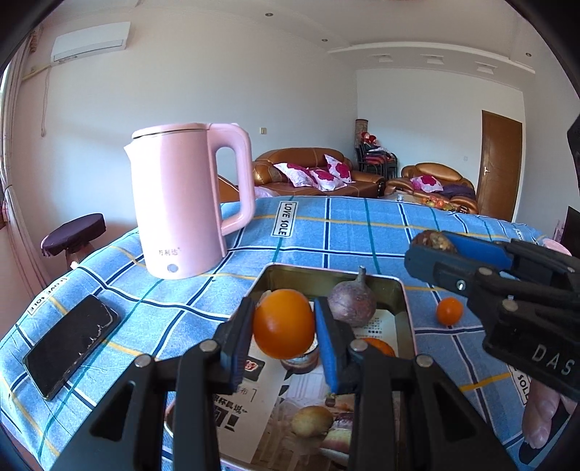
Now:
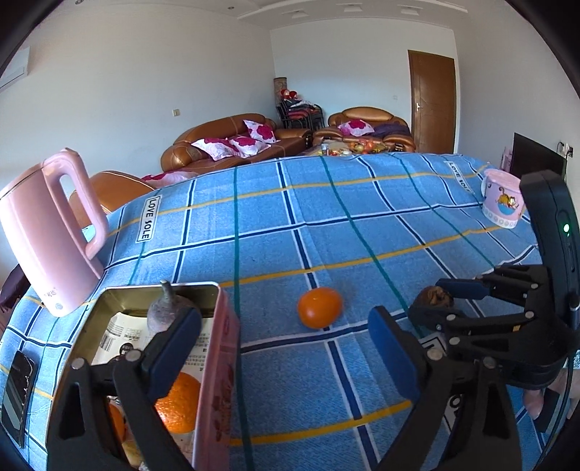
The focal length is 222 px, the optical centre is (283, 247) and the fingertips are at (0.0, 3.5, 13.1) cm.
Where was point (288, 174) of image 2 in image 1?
[408, 215]
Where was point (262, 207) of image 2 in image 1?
[391, 237]
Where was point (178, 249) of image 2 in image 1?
[322, 252]
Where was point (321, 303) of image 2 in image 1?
[455, 306]
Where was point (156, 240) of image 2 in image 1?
[296, 238]
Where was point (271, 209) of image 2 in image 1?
[398, 240]
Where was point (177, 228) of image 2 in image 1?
[318, 234]
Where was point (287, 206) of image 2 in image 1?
[410, 241]
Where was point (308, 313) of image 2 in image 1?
[447, 312]
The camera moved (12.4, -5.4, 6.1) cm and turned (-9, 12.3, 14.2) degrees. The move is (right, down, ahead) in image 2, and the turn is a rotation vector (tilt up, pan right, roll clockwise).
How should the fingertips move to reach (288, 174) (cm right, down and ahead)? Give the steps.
Match in image 1: (408, 215)
Lens distortion: too large to triangulate
Depth ≈ 35.0 cm
Right of the camera ≈ 0.7 cm
Down from the camera ≈ -12.0 cm
Offset = (right, down, depth) − fingertips = (0.7, -12.0, 35.0) − (0.0, 3.5, 13.1) = (0.7, -15.5, 21.9) cm
If I closed now, would that point be between the fingertips? no
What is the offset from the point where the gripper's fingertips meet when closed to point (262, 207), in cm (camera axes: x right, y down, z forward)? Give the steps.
Match in image 1: (391, 237)
Lens distortion: too large to triangulate
Depth ≈ 31.7 cm
Right of the camera = (x − centre x) × depth ÷ focal length = (262 − 283) × 31.7 ÷ 222 = -3.0 cm
Down from the camera = (y − centre y) × depth ÷ focal length = (207 − 247) × 31.7 ÷ 222 = -5.7 cm
Offset = (right, down, depth) − fingertips = (-3.0, -5.7, 31.7) − (0.0, 3.5, 13.1) = (-3.0, -9.2, 18.6) cm
If I closed now, would that point be between the fingertips? no
